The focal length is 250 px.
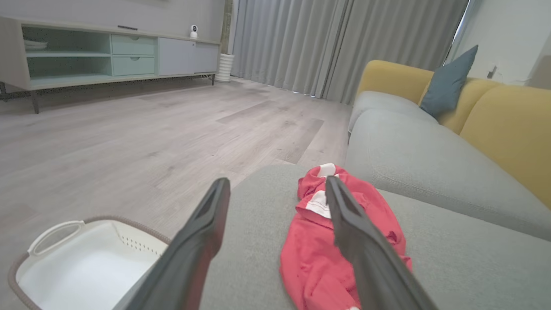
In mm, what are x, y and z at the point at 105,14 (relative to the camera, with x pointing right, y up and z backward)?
(-1347, 1118, -1928)

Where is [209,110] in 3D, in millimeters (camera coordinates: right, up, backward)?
(-551, 367, -2059)

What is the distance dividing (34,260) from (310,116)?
231.8 centimetres

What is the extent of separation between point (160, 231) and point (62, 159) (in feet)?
2.123

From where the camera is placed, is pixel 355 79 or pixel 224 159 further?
pixel 355 79

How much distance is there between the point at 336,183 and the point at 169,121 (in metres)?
1.752

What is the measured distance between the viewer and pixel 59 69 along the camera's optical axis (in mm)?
1511

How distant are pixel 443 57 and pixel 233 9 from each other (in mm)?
2889

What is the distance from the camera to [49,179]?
89.7 centimetres

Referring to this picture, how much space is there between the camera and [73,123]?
1.362 metres

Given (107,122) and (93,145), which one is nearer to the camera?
(93,145)

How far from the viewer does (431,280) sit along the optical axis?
28.6 cm

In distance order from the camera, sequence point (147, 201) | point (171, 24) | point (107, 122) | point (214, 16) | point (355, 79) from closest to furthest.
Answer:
1. point (147, 201)
2. point (107, 122)
3. point (171, 24)
4. point (214, 16)
5. point (355, 79)

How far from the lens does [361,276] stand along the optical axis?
0.068 metres

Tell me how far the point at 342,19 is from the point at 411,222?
366.3 cm

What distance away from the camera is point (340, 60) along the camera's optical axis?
3563 mm

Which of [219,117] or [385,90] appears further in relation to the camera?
[385,90]

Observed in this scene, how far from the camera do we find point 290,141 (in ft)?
5.786

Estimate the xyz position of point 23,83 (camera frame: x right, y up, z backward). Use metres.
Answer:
(-1.383, 0.392, -1.291)

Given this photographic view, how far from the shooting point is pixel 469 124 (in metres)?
1.409

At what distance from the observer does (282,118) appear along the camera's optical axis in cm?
228.5

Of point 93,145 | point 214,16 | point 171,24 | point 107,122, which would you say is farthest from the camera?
point 214,16

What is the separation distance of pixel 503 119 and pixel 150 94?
8.076 ft
